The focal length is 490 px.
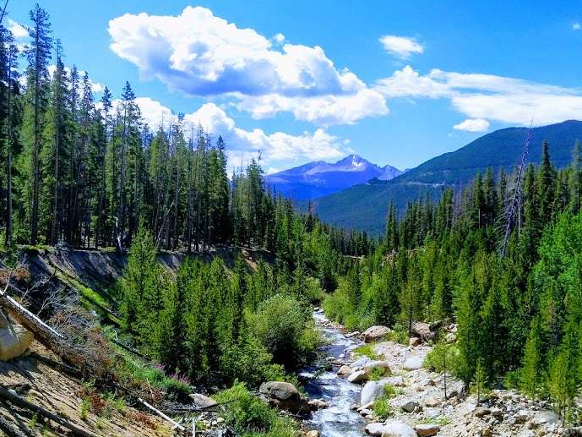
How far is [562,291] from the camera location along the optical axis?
36.8 m

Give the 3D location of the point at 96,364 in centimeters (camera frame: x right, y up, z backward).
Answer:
(-659, -501, -1701)

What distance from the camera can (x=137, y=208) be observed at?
216ft

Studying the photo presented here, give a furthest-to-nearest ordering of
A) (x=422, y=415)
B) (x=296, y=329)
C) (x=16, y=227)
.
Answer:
(x=16, y=227) > (x=296, y=329) > (x=422, y=415)

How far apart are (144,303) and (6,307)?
1735 cm

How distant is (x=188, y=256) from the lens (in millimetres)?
61548

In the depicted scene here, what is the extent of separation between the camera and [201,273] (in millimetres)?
42277

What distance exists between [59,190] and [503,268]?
44.1m

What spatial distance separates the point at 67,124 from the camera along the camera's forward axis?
157ft

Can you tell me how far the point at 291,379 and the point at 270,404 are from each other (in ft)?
22.4

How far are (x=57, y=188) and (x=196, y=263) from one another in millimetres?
14027

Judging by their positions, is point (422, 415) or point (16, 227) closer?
point (422, 415)

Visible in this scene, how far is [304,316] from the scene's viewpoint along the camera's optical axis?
4052cm

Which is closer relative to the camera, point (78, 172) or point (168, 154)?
point (78, 172)

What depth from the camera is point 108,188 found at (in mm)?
64414

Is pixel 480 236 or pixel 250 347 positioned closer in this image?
pixel 250 347

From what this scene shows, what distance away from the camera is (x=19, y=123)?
5248 centimetres

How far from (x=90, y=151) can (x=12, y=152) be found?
1770 cm

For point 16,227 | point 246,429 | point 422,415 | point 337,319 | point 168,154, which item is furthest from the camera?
point 168,154

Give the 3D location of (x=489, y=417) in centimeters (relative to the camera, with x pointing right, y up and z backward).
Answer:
(1039, -1039, -2454)

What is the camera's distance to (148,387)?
1929cm

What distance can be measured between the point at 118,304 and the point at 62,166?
1874cm

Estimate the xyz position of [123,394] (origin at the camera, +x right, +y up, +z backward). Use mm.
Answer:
(-5886, -6233, -17515)
